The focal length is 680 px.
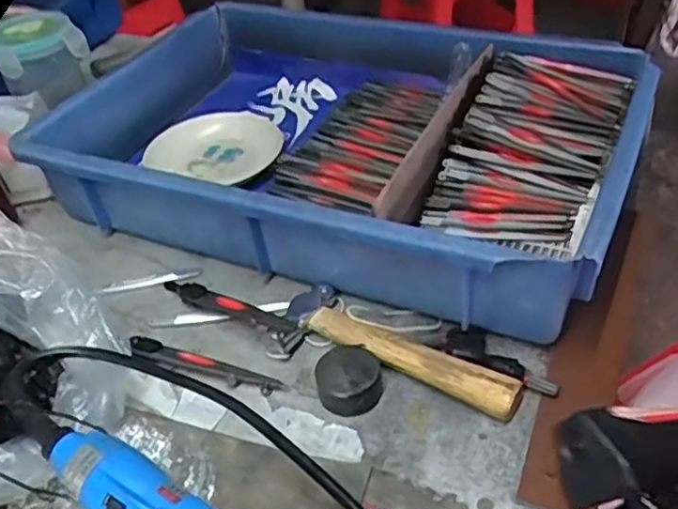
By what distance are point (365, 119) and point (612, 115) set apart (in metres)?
0.203

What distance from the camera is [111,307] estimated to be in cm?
48.5

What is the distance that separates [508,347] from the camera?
429 millimetres

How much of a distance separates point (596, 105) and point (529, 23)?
2009mm

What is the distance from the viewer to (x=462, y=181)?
0.520 meters

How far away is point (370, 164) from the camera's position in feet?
1.820

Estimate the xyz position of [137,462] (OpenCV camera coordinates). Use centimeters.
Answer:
(-9.9, 10.2, 33.5)

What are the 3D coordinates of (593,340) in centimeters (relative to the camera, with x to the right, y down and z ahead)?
(16.4, 5.5, 43.8)

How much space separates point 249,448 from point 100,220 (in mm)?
254

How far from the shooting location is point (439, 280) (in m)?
0.410

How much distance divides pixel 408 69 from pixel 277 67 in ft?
0.482

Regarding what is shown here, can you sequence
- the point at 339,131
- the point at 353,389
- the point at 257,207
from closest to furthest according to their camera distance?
1. the point at 353,389
2. the point at 257,207
3. the point at 339,131

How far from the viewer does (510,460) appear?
1.208ft

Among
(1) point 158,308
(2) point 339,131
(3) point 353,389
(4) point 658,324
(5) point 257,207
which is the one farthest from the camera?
(4) point 658,324

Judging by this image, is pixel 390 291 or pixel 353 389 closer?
pixel 353 389

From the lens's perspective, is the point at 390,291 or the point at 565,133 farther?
the point at 565,133

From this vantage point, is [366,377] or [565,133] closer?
[366,377]

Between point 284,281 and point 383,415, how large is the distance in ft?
0.455

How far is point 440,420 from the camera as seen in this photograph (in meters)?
0.392

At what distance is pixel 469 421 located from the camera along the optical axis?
15.34 inches

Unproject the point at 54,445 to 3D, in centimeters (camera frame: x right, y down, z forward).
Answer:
(-14.7, 9.9, 35.4)

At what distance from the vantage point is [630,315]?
1322mm

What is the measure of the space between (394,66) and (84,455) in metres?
0.471
